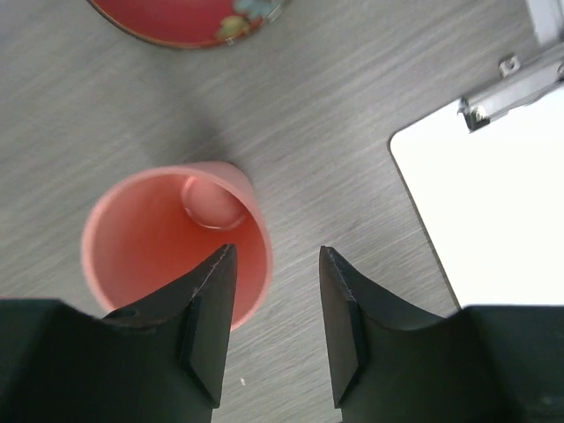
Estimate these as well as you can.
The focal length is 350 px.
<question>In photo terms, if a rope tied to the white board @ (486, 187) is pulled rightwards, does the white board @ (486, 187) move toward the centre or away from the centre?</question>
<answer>away from the centre</answer>
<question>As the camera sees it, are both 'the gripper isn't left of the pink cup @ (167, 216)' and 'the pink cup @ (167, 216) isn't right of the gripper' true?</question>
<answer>yes</answer>
